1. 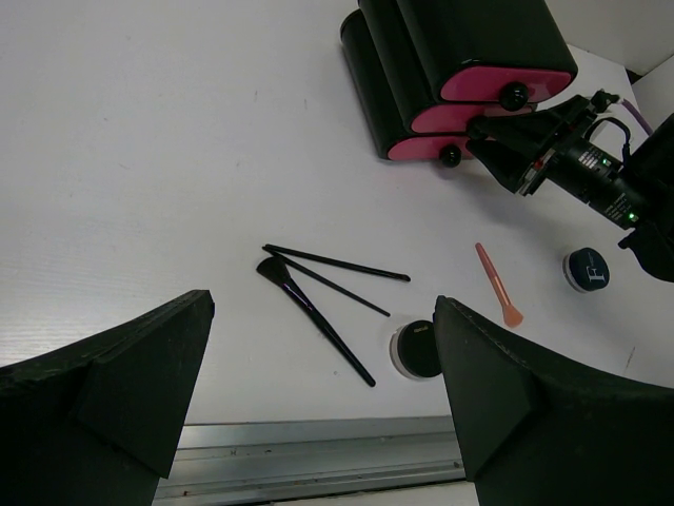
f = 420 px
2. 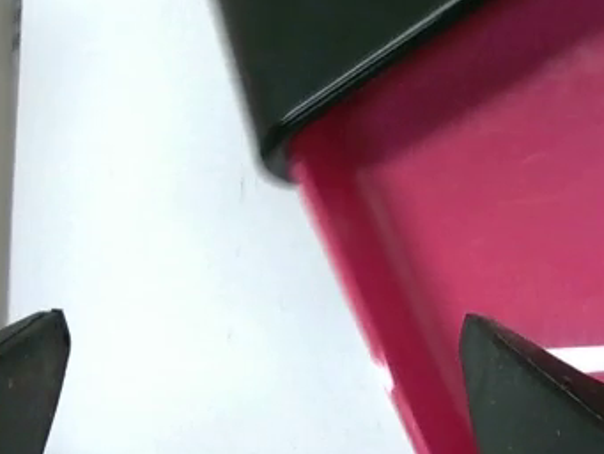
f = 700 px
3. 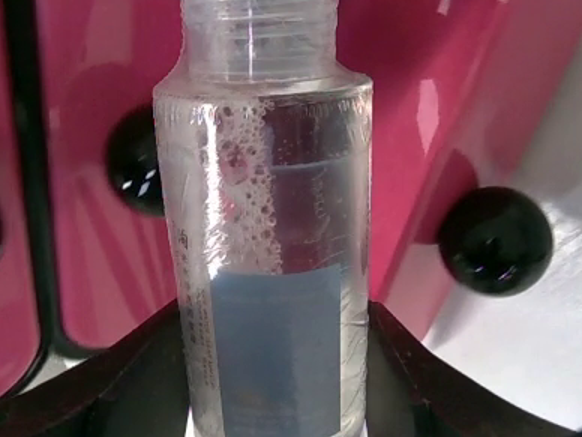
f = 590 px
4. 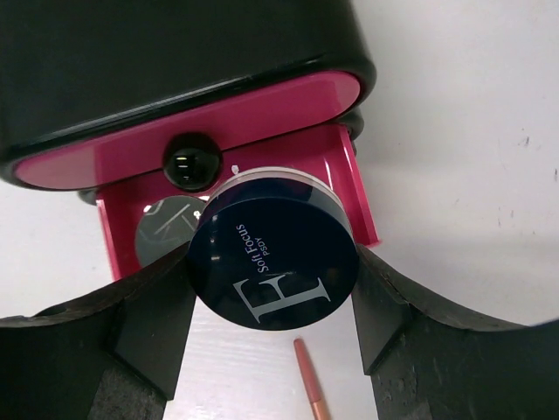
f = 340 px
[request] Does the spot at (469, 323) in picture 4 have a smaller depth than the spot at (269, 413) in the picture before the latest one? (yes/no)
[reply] Yes
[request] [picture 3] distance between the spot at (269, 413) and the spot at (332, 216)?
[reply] About 43 millimeters
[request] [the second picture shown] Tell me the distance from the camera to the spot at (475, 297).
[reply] About 245 millimeters
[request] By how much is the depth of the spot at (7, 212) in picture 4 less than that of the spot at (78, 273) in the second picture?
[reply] 249 millimeters
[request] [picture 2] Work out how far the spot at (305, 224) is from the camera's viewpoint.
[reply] About 451 millimeters
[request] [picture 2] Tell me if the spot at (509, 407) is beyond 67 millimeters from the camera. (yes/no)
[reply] Yes
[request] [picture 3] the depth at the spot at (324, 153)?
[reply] About 102 millimeters
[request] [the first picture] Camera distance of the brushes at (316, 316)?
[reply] About 430 millimeters
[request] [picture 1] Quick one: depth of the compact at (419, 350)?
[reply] About 442 millimeters
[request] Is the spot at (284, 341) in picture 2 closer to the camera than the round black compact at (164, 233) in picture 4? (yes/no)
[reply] No
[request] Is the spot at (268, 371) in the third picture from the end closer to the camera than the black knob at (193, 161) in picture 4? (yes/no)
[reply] No
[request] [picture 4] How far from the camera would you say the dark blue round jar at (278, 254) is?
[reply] About 121 millimeters
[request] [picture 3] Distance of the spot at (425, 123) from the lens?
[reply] About 199 millimeters
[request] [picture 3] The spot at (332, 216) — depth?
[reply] About 107 millimeters
